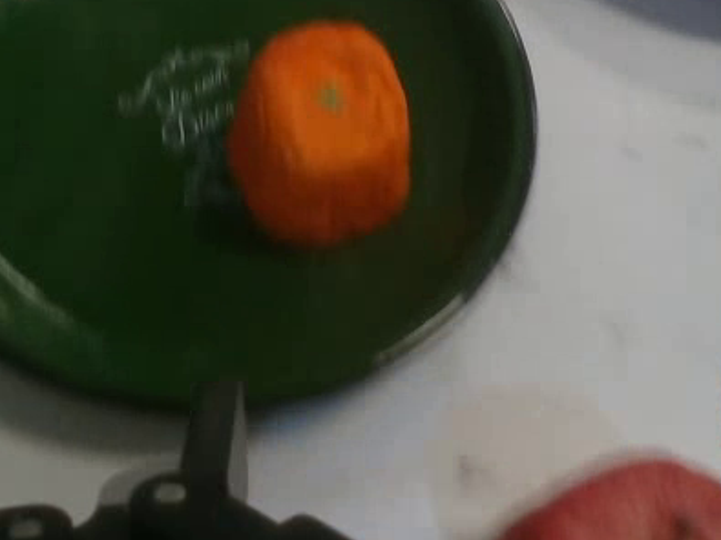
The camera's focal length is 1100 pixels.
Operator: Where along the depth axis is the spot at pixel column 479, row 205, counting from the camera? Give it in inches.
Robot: ~14.1 inches
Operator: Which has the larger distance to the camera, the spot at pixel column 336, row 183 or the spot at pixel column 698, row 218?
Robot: the spot at pixel column 698, row 218
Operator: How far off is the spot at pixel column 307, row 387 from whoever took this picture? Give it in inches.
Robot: ~12.6 inches
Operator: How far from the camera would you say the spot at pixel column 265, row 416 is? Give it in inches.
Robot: ~13.4 inches
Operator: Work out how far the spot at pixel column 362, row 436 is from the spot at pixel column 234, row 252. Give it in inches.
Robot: ~2.8 inches
